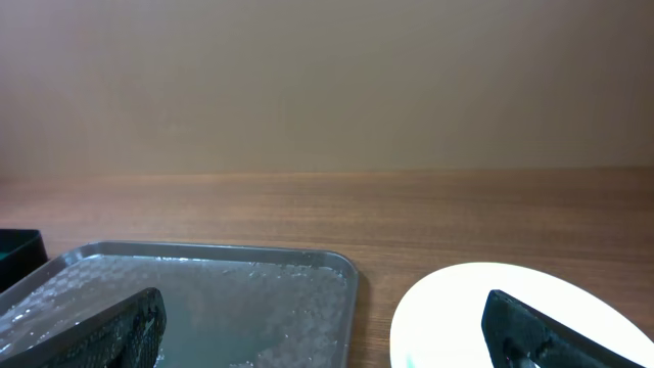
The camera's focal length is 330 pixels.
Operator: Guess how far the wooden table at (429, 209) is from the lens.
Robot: Roughly 49 centimetres
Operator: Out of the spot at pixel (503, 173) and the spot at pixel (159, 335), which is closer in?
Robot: The spot at pixel (159, 335)
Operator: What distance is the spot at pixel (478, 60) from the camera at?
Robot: Roughly 51 centimetres
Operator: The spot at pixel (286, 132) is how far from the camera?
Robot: Roughly 62 centimetres
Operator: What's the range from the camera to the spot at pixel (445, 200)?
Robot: Roughly 50 centimetres
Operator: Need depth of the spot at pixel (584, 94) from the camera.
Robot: Roughly 51 centimetres
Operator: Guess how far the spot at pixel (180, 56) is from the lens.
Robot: Roughly 59 centimetres
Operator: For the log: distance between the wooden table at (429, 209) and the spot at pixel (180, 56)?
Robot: Roughly 50 centimetres
